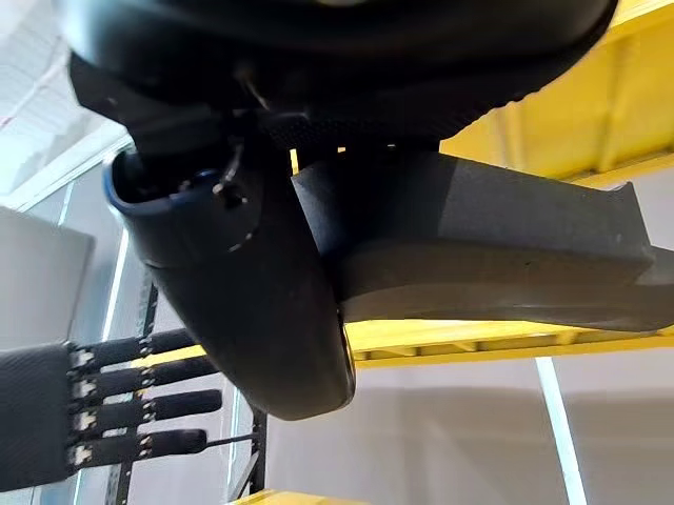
the spot at (333, 209) depth estimate (inches): 3
d(the spot at (507, 204), the spot at (256, 326)) (inches): 3
the spot at (256, 326) depth estimate (inches): 3
deeper of the spot at (498, 168) and the spot at (166, 282): spot at (498, 168)
depth to the spot at (507, 204) (inches): 3
the spot at (280, 378) camera distance (inches): 3
viewer distance to the spot at (295, 314) (inches): 3
